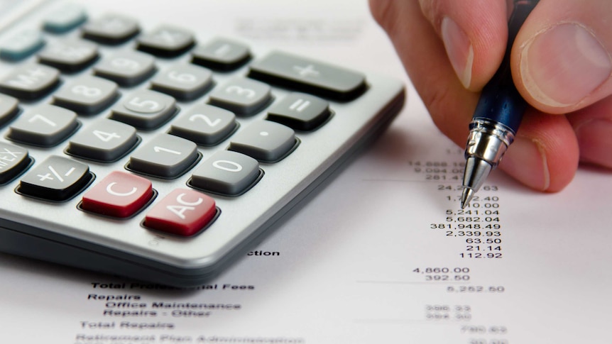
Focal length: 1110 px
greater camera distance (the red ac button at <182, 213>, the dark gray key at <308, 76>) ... the dark gray key
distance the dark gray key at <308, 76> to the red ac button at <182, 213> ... 5.5 cm
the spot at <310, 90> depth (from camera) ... 23.0 cm
